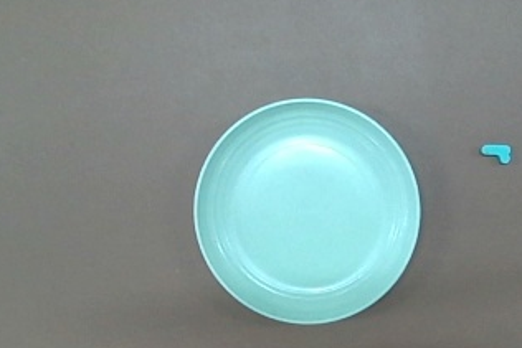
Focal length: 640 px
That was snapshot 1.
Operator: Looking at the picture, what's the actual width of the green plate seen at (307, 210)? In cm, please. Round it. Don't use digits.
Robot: twenty centimetres
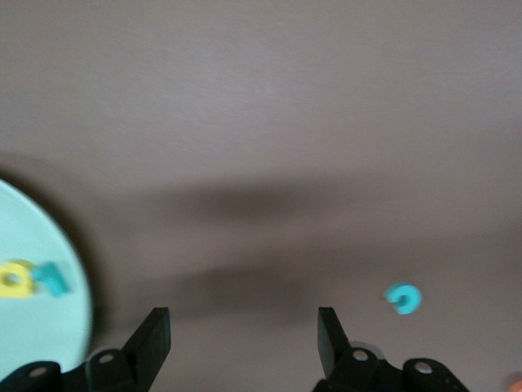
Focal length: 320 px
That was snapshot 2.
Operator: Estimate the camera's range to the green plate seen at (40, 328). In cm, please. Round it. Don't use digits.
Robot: twenty-two centimetres
